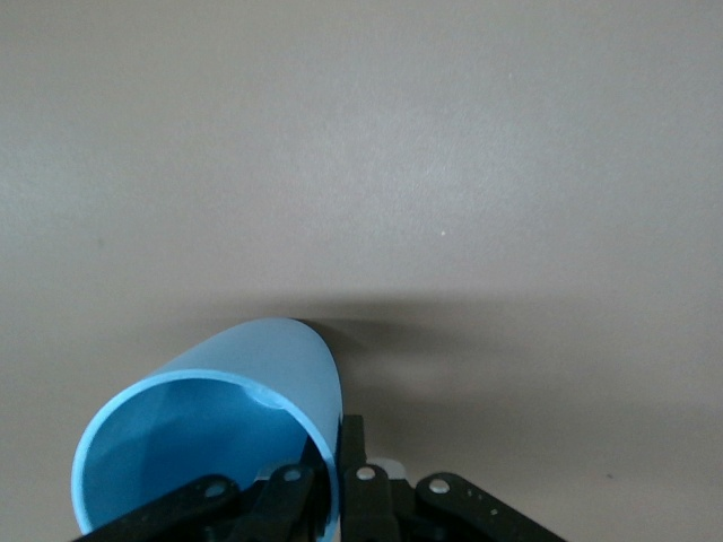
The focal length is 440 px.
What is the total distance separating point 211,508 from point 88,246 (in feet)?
0.617

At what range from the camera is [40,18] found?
0.225 meters

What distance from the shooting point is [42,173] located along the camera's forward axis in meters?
0.234

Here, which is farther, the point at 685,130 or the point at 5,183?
the point at 5,183

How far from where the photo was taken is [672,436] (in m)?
0.224

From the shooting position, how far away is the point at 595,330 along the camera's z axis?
22.1 centimetres

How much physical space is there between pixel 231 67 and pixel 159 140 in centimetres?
5.3

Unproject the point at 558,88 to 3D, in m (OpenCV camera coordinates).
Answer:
(0.094, -0.091, 0.210)

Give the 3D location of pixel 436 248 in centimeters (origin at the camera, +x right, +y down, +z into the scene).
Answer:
(3.6, -1.4, 22.2)

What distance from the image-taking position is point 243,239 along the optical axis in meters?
0.229

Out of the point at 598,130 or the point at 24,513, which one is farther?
the point at 24,513

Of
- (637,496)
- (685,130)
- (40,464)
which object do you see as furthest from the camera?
(40,464)

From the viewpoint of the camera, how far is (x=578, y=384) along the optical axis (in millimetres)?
225

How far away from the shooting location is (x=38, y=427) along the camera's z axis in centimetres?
25.0

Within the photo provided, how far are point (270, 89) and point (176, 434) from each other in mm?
169

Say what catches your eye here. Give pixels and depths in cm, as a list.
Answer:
- blue cup (216, 436): 20.4 cm

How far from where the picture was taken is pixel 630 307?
0.219 metres

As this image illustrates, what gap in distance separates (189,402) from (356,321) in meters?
0.089
